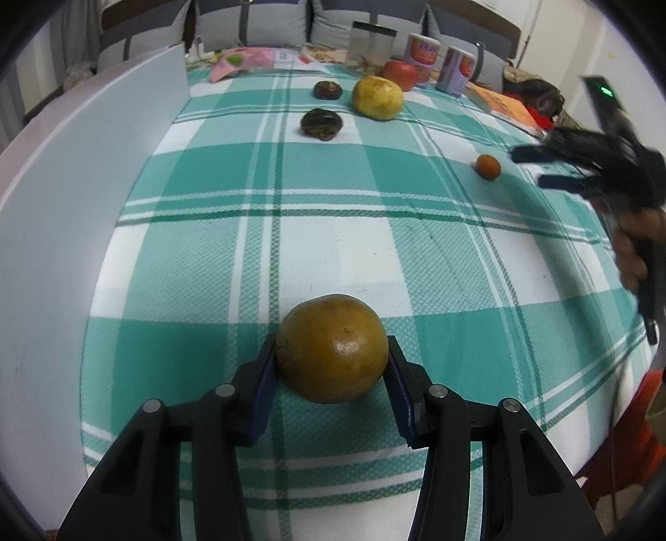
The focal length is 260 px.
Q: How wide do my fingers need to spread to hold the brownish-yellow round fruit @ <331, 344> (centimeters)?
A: 4.4 cm.
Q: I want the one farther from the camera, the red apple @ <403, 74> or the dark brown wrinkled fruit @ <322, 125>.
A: The red apple.
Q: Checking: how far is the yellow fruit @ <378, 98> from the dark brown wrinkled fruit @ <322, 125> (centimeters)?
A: 8.9 cm.
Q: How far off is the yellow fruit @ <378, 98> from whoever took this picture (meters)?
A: 0.239 m.
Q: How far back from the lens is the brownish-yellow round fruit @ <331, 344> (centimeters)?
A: 8.7 cm.
